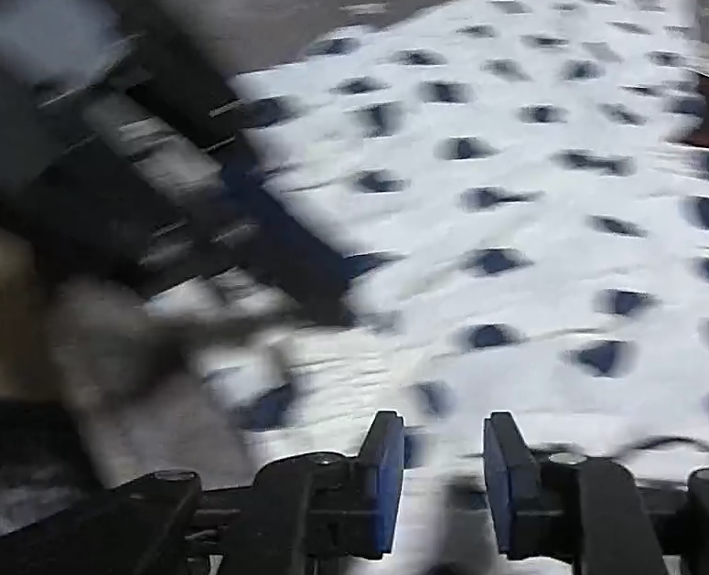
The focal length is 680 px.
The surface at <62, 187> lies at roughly 15.9 centimeters from the camera.
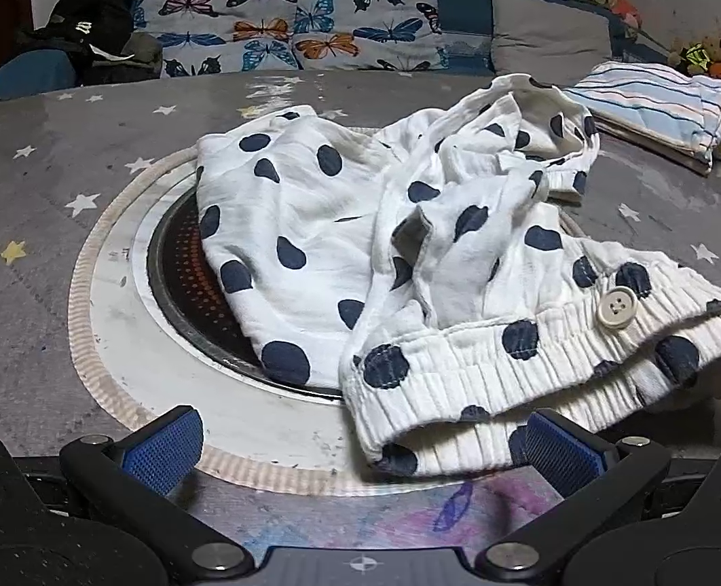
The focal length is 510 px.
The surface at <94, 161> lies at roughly 30.5 centimeters from the camera.
